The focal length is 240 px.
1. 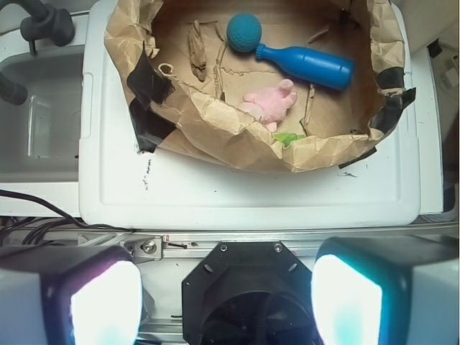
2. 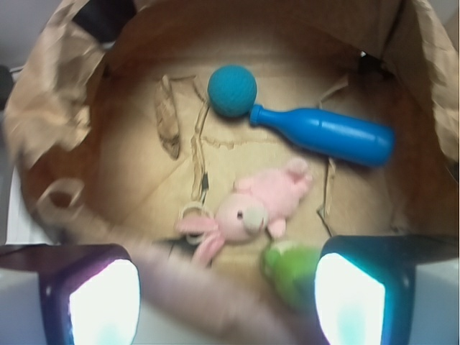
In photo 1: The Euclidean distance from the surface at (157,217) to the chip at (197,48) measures 19.3 cm.
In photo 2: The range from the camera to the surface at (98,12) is 11.7 cm.
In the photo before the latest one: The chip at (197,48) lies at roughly 25.7 cm from the camera.
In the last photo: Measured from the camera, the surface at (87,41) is 12.1 cm away.
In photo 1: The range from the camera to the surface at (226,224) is 26.4 cm.
